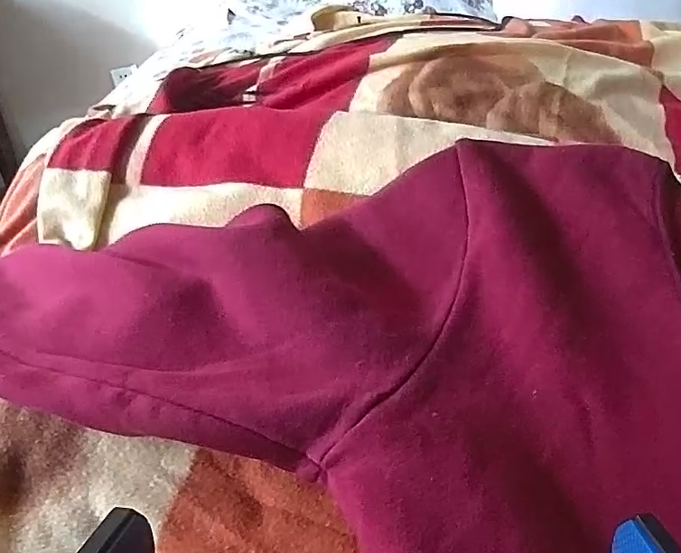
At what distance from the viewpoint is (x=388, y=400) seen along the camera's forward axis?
205 mm

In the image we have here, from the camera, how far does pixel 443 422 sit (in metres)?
0.200

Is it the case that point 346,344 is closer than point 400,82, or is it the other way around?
point 346,344

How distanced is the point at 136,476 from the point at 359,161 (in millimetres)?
200

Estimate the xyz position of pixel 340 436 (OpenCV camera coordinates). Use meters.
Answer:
(0.000, 0.057, 0.195)

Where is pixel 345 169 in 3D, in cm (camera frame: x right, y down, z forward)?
(0.2, -6.0, 30.8)

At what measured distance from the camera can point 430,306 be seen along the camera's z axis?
0.814 ft

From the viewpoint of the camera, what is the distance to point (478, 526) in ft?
0.533

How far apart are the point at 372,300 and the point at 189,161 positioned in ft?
0.571

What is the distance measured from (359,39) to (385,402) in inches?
15.12

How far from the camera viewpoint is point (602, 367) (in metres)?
0.220

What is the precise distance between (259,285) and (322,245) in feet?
0.129

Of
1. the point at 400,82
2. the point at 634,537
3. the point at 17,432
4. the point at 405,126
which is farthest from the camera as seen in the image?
the point at 400,82

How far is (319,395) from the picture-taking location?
0.207m

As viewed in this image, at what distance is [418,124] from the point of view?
327 millimetres

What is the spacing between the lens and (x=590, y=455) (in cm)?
19.7

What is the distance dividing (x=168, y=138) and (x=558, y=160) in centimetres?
24.6

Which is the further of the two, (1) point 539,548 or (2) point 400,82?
(2) point 400,82

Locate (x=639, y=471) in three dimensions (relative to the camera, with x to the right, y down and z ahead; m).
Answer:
(0.119, 0.075, 0.189)

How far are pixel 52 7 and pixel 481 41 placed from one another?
134.4cm

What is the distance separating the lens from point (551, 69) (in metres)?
0.399

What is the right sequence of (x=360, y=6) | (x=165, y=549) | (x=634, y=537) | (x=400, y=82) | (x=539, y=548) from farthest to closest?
1. (x=360, y=6)
2. (x=400, y=82)
3. (x=165, y=549)
4. (x=539, y=548)
5. (x=634, y=537)

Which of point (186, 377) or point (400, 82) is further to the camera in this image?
point (400, 82)
